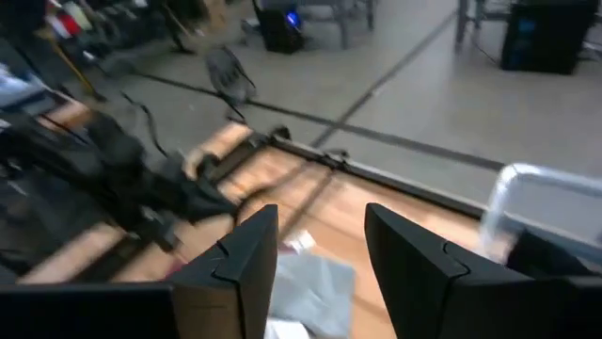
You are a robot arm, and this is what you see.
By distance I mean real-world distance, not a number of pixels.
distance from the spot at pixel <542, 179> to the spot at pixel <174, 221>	0.53 m
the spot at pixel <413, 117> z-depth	2.22 m
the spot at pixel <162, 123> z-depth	2.89 m
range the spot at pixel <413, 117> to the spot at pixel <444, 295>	2.34 m
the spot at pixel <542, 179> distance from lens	0.41 m
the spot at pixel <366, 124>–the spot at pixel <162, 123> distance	1.90 m
